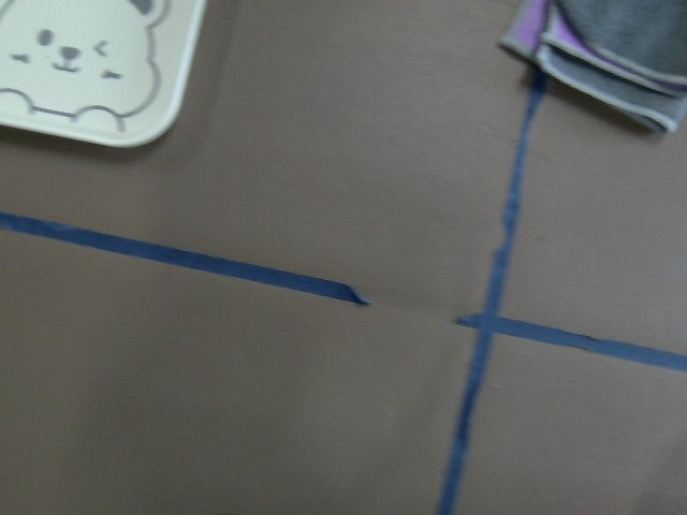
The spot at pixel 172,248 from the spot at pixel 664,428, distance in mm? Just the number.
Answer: 319
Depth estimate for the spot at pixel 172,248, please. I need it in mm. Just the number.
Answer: 297
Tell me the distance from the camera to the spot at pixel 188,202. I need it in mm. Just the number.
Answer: 300
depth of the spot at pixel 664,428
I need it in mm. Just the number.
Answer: 302
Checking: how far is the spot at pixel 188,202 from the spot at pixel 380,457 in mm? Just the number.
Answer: 191
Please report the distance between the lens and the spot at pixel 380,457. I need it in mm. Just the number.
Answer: 293
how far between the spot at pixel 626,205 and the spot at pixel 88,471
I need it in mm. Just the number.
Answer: 361
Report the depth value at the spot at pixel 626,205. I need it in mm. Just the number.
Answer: 311
